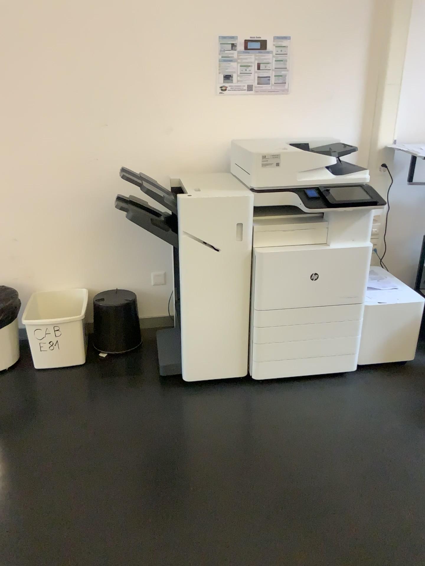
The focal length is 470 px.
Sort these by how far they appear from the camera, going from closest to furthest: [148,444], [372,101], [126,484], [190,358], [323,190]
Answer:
[126,484]
[148,444]
[323,190]
[190,358]
[372,101]

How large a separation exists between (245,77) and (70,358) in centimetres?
184

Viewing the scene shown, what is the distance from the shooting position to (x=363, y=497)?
5.89 ft

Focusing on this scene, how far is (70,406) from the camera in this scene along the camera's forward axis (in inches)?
90.7

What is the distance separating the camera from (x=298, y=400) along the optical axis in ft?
7.75

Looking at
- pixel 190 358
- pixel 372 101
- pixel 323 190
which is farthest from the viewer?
pixel 372 101

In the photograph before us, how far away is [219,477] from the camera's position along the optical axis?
1.88 metres

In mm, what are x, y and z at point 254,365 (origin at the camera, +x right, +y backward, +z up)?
(224, -2453, -459)

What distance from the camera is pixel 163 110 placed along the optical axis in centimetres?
261

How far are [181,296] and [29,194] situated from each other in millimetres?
1102

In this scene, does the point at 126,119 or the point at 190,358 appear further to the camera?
the point at 126,119

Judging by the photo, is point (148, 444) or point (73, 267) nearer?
point (148, 444)

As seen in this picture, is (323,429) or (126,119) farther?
(126,119)

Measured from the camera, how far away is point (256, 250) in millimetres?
2205

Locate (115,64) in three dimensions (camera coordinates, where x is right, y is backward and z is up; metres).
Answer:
(-0.51, -2.47, 1.12)

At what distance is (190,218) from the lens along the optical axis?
83.8 inches

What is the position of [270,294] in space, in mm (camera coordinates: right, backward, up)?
(283, -2283, -84)

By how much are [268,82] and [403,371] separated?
1772mm

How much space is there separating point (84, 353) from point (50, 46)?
5.54ft

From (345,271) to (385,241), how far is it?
1113mm

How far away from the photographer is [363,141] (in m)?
2.87

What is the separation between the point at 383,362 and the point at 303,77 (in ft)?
5.47

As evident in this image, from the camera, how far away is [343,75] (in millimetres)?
2717
